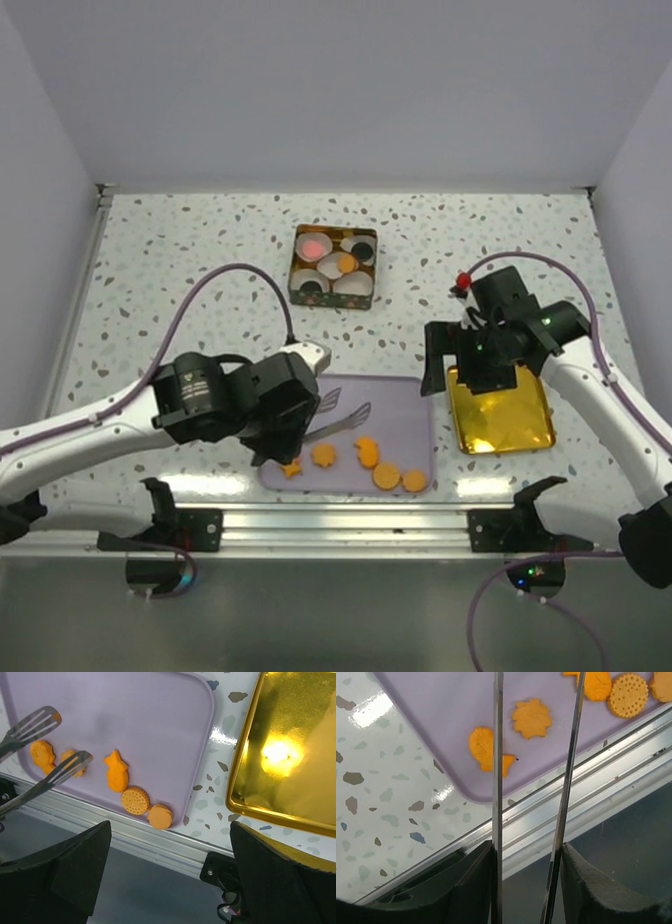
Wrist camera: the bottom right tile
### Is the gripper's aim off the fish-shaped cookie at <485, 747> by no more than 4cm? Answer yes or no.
No.

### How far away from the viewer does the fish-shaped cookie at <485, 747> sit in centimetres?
27.5

